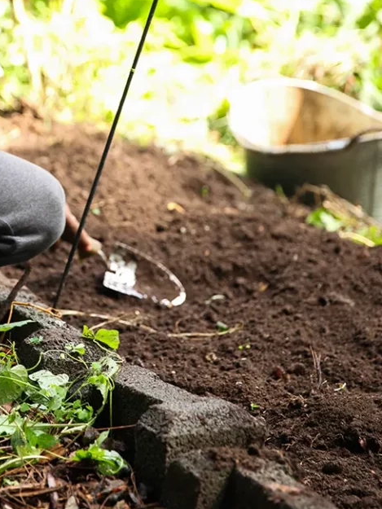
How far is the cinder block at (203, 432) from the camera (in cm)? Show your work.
Edge pixels: (137, 478), (258, 420)
Real size: about 24.1 cm
Size in pixels = sqrt((258 - 137)^2 + (478 - 420)^2) = 134 px
Focal length: about 910 px
Depth = focal length * real size / size in pixels = 910 * 24.1 / 134 = 163.7 cm
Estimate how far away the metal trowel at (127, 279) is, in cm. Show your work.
Edge pixels: (105, 264), (185, 290)
Real size: about 25.6 cm
Size in pixels = sqrt((185 - 105)^2 + (290 - 264)^2) = 84 px
Depth = focal length * real size / size in pixels = 910 * 25.6 / 84 = 277.3 cm
